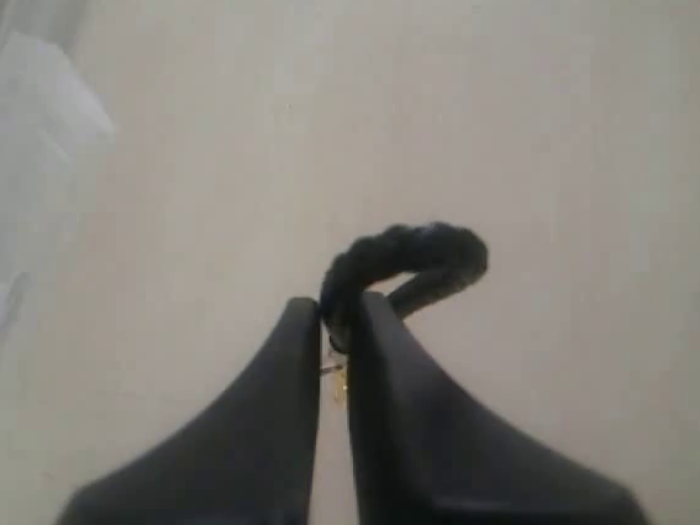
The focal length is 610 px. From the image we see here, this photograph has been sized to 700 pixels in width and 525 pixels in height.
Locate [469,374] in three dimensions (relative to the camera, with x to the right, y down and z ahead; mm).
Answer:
(74, 69, 387)

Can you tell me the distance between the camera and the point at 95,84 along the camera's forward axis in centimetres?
42.3

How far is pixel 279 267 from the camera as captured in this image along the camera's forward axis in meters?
0.398

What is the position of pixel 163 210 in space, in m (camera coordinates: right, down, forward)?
(-0.126, -0.035, 0.406)

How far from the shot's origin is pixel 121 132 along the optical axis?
416mm

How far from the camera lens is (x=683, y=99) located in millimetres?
419

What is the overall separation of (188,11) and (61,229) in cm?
18.0

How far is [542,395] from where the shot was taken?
38.5 centimetres

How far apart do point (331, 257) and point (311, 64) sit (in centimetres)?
14.1

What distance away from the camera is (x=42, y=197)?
0.408 m

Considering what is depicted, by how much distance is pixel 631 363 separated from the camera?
388 mm

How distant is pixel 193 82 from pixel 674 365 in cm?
36.6

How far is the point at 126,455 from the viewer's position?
0.378 metres

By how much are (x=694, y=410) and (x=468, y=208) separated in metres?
0.181

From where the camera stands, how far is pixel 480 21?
0.430 m

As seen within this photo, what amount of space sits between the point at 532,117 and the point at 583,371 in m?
0.169

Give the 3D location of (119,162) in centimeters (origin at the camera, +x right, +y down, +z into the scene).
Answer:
(-15.9, -6.9, 41.3)

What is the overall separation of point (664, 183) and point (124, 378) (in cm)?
37.2
